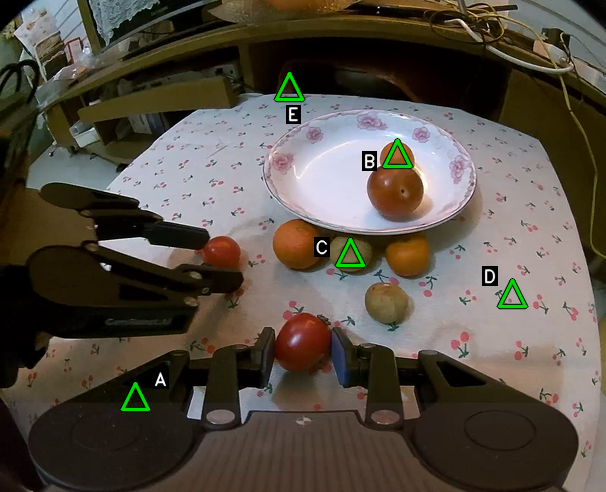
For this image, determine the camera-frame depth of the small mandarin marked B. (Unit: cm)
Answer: The distance from the camera to the small mandarin marked B comes out to 21.6 centimeters.
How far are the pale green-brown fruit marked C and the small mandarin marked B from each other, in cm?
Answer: A straight line from the pale green-brown fruit marked C to the small mandarin marked B would be 10.8 centimeters long.
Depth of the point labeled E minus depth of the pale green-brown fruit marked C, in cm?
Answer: The point labeled E is farther from the camera than the pale green-brown fruit marked C by 22.6 centimeters.
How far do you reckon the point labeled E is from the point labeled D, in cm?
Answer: As the crow flies, the point labeled E to the point labeled D is 44.2 centimeters.
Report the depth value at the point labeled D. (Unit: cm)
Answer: The camera sees the point labeled D at a depth of 16.1 centimeters.
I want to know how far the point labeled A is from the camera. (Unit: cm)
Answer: The point labeled A sits 5.5 centimeters from the camera.
